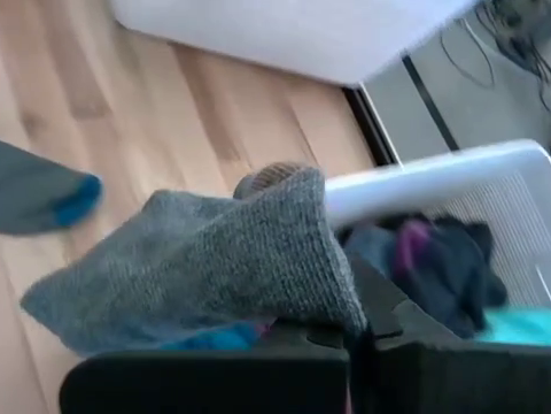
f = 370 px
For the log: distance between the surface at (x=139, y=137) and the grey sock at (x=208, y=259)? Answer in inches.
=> Roughly 14.0 in.
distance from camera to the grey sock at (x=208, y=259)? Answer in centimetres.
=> It's 9.9 cm away.
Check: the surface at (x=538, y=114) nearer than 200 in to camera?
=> yes
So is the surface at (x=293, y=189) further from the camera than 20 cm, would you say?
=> no
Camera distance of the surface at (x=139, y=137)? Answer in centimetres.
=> About 41.8 cm from the camera.
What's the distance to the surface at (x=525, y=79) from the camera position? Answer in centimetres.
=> It's roughly 254.9 cm from the lens.
